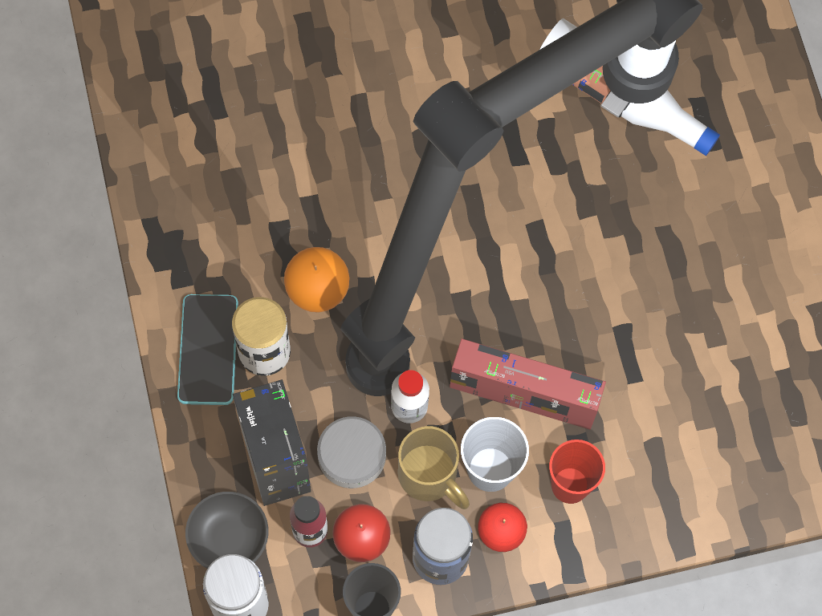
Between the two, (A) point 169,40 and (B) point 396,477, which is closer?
(B) point 396,477

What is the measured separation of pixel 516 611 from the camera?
3.22 metres

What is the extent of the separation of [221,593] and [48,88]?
153.0 centimetres

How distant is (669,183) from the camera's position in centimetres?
256.8

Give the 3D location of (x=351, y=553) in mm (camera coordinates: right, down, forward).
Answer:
(-71, 295, 2351)

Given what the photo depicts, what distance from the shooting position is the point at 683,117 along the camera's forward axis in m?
2.29

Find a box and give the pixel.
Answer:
(273,442)

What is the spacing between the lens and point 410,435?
7.756 ft

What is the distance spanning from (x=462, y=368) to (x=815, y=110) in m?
0.62

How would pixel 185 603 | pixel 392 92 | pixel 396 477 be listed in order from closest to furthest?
pixel 396 477 < pixel 392 92 < pixel 185 603

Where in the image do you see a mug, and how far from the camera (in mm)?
[430,466], 2434 mm

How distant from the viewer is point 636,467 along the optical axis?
2.44m

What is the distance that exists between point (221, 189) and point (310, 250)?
17.5 cm

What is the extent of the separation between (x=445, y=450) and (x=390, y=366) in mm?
126

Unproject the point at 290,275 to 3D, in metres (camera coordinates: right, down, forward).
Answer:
(-0.150, -0.041, 2.450)

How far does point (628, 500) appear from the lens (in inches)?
95.58

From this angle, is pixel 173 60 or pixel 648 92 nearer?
pixel 648 92

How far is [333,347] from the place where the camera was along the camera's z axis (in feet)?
8.16

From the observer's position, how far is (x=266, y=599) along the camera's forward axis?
7.629 feet
